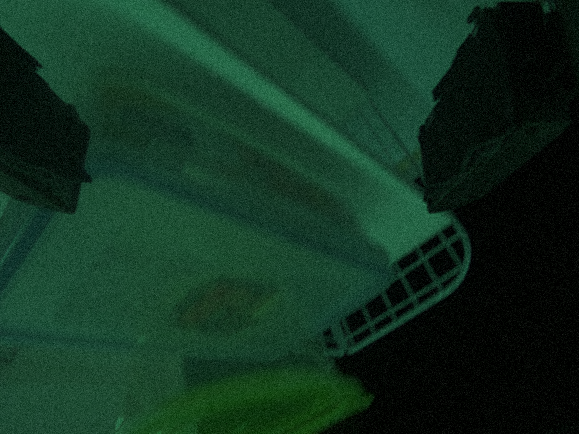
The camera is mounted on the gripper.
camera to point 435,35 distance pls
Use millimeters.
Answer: 436 mm
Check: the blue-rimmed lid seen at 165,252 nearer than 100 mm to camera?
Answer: no
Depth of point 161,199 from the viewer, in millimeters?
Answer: 145 mm
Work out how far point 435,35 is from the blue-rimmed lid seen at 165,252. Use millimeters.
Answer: 407 mm
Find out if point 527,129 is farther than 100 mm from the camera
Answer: no
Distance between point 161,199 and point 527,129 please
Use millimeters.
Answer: 119 mm
